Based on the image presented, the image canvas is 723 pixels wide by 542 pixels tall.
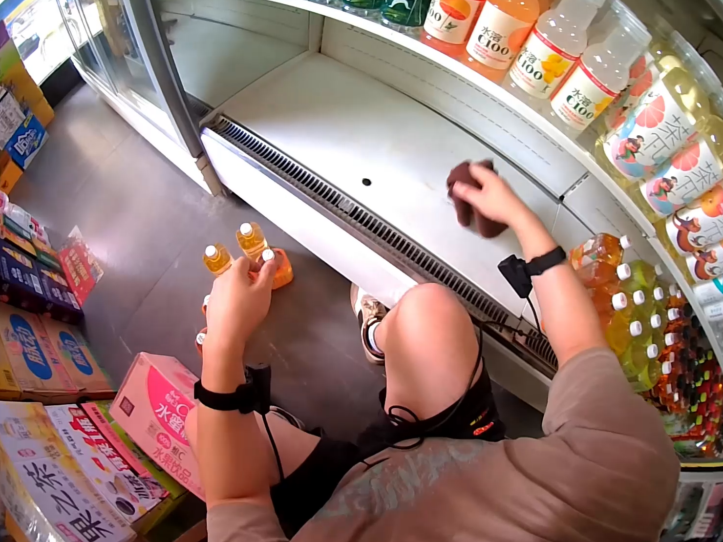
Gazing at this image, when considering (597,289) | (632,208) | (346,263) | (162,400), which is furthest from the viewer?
(346,263)

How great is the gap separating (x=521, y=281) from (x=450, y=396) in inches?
8.47

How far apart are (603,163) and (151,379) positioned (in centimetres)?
103.7

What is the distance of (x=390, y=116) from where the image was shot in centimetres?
75.1

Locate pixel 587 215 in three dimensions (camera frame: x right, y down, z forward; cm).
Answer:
(69.4, -16.2, 72.0)

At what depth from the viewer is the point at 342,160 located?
2.242ft

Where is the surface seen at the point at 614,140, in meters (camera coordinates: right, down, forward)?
(0.322, -0.162, 0.251)

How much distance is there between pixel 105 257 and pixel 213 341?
42.27 inches

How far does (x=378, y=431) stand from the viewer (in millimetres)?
512

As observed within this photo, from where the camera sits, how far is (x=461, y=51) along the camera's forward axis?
11.81 inches

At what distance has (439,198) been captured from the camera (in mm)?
665

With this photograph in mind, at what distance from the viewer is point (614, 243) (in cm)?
53.4

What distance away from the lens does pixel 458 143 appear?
74.9 cm

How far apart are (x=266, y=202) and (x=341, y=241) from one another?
0.280 m

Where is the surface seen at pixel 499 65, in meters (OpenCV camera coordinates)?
(0.175, -0.259, 0.285)

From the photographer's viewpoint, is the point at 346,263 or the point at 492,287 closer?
the point at 492,287

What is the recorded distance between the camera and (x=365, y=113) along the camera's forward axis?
745mm

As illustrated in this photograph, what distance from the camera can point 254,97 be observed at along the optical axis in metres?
0.707

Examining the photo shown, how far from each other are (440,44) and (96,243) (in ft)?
4.621

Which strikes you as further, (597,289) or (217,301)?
(597,289)

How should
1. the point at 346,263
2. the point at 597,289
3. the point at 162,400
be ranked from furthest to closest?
the point at 346,263
the point at 162,400
the point at 597,289

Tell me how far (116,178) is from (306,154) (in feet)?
3.430
